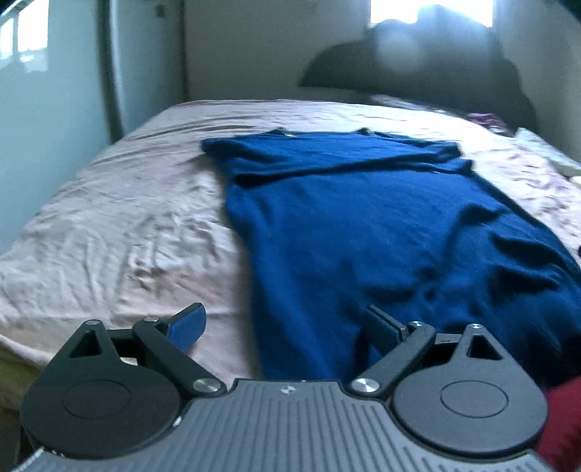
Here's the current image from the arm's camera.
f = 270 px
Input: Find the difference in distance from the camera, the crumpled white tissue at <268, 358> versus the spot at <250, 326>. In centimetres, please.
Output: I can't spot any crumpled white tissue.
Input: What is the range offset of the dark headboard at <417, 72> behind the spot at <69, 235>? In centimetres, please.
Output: 112.3 cm, approximately.
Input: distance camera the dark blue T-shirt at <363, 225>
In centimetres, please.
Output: Somewhere near 23.8 cm.
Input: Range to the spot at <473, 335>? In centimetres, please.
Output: Its depth is about 7.9 cm.
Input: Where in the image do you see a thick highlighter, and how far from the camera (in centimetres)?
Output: This photo doesn't show any thick highlighter.
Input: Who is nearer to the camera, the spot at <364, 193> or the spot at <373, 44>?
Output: The spot at <364, 193> is the nearer one.
